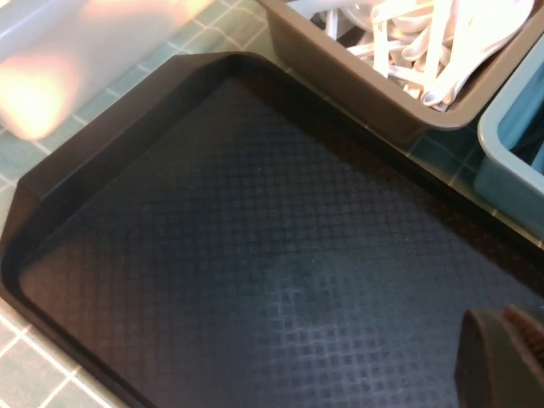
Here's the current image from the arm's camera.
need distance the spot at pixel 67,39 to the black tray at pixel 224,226 17.9 centimeters.
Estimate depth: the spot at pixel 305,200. 44.5 centimeters.
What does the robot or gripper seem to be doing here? It seems to be working over an empty tray, perhaps about to put something on it.
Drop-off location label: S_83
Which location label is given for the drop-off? S_83
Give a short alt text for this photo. Empty dark tray beside storage bins
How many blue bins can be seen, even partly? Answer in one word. One
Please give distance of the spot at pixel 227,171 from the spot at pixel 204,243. 7.0 centimeters.
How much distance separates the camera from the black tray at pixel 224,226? 42.8 centimeters.
